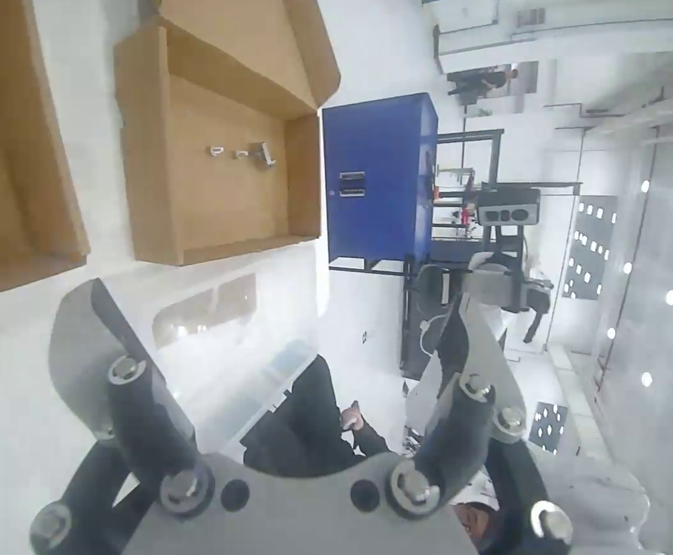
In this image, the depth of pixel (435, 135) is roughly 1.47 m.
From the viewpoint of this photo, pixel (417, 6) is 4.73 m away.
The distance from the camera to pixel (591, 157) comes out to 5.61 m.
In this photo, of pixel (555, 468) and pixel (521, 32), the one closer to the camera is pixel (555, 468).
Pixel (450, 475) appears at a camera distance of 0.07 m.
Pixel (565, 318) lies at roughly 6.42 m from the camera.
The distance from pixel (450, 475) to pixel (565, 318) is 7.84 m.
